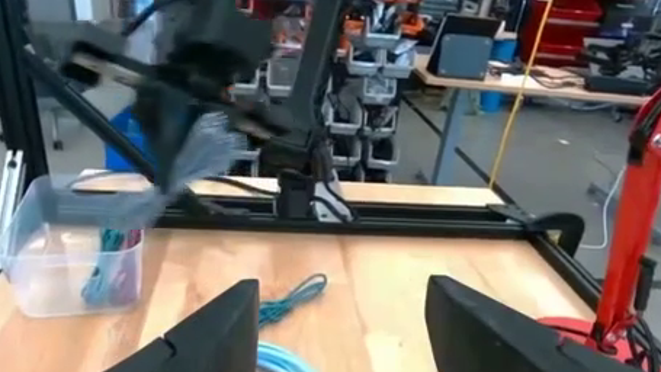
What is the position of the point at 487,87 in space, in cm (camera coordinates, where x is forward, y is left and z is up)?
(235.0, -74.8, 46.8)

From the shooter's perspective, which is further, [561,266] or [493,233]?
[493,233]

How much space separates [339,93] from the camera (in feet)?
8.03

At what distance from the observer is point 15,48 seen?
21.03 inches

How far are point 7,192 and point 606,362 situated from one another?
2.187ft

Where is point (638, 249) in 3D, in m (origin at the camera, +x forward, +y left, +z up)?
(0.383, -0.241, -0.050)

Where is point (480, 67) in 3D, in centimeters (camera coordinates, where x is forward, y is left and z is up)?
(234.9, -71.2, 56.4)

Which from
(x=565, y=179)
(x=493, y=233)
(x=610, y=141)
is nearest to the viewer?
(x=493, y=233)

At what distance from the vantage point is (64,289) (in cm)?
45.8

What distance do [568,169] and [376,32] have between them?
2196 millimetres

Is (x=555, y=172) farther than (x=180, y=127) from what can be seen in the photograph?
Yes

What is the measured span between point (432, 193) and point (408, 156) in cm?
268.9

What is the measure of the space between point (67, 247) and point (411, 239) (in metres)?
0.48

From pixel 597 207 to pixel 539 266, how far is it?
9.095ft

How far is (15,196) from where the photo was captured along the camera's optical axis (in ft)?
1.85

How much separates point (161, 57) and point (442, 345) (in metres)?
0.30

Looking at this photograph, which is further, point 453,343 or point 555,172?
point 555,172

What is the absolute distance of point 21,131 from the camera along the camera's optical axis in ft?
1.88

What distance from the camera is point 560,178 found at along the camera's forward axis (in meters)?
3.46

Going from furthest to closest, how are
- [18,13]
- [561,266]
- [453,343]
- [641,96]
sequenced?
1. [641,96]
2. [561,266]
3. [18,13]
4. [453,343]

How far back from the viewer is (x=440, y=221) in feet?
2.44

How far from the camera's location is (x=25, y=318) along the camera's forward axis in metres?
0.46

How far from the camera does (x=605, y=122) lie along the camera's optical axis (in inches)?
198.37
